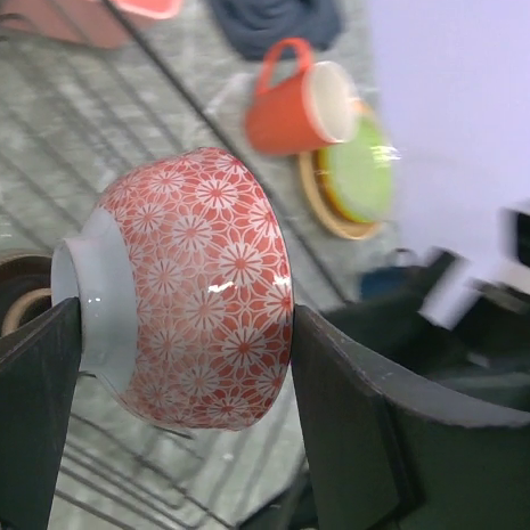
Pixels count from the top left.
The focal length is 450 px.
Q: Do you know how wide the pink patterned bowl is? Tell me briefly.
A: 6.6 centimetres wide.
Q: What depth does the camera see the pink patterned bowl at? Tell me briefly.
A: The camera is 13.2 centimetres from the pink patterned bowl.
